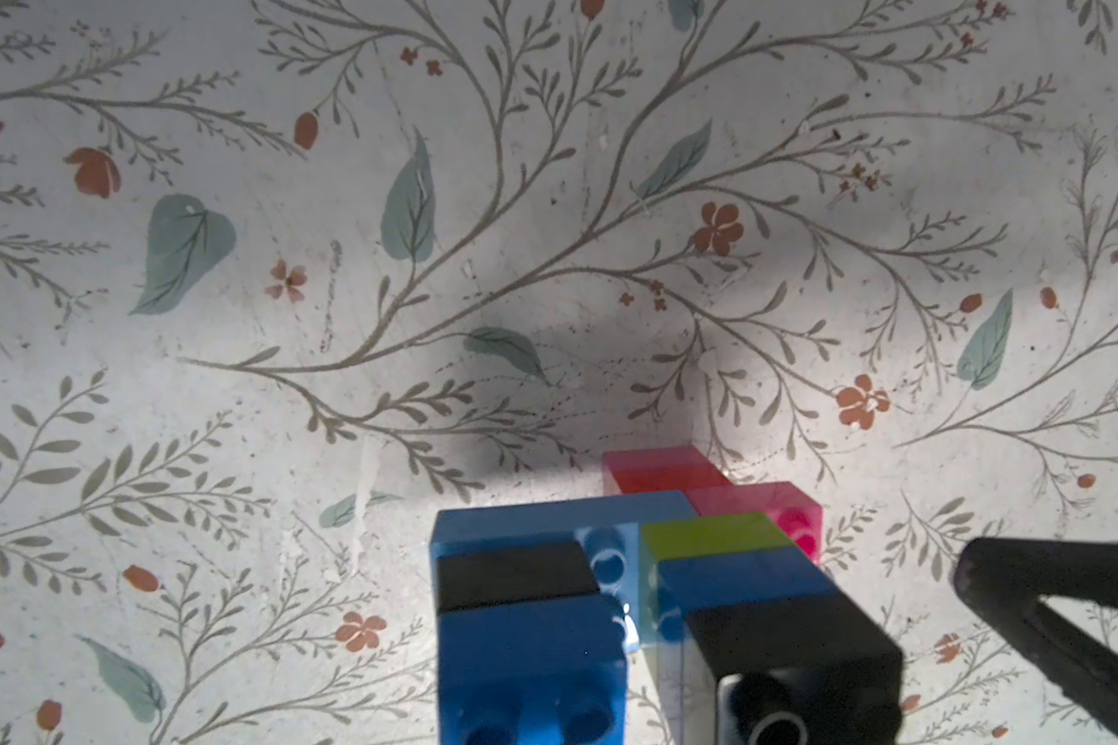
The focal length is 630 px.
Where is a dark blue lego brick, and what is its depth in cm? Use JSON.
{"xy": [533, 665], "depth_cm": 10.4}
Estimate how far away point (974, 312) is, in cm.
21.9
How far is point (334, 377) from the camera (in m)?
0.182
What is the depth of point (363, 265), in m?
0.177
